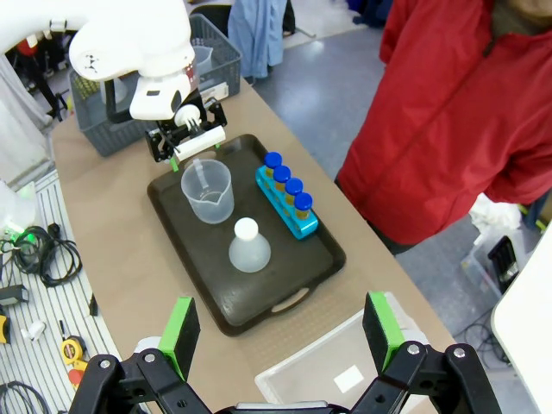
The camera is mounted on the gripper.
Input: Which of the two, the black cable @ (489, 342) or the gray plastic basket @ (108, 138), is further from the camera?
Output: the black cable
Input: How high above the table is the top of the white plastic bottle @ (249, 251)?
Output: Its top is 14.9 cm up.
